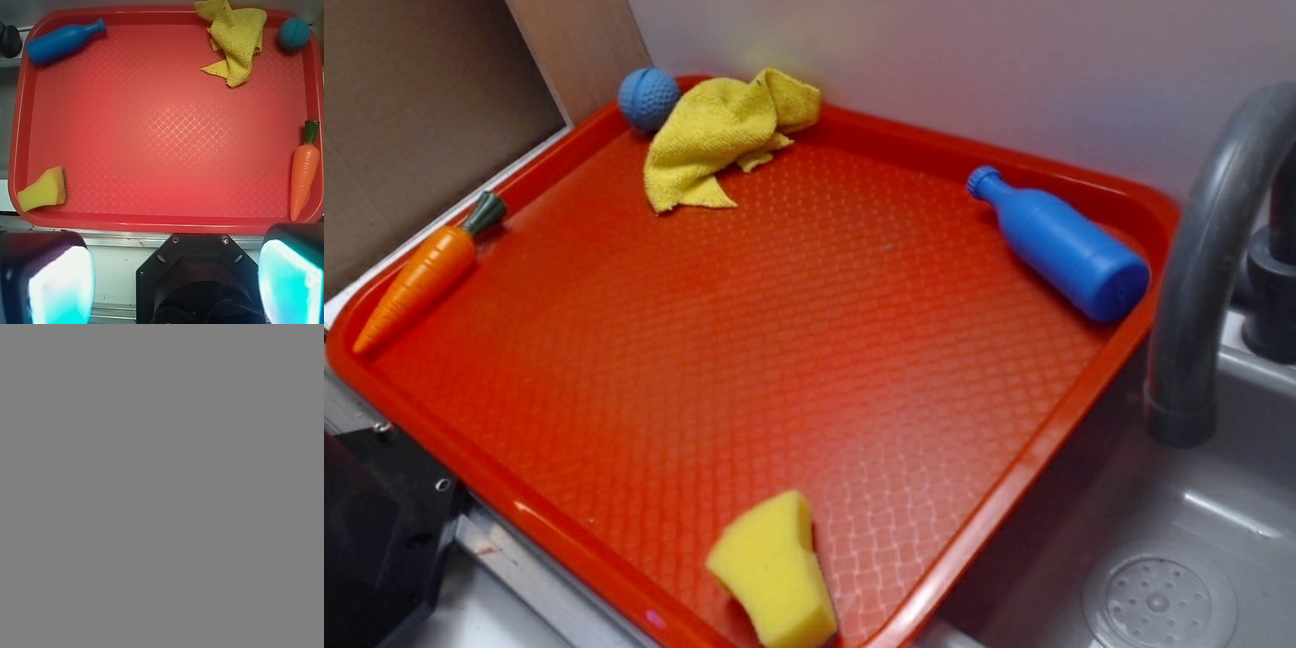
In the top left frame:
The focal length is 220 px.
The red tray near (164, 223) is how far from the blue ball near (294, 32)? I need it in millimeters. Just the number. 290
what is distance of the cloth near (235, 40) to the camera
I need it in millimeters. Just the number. 272
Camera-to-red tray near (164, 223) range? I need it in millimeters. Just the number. 270
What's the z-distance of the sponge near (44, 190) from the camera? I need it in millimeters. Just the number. 272
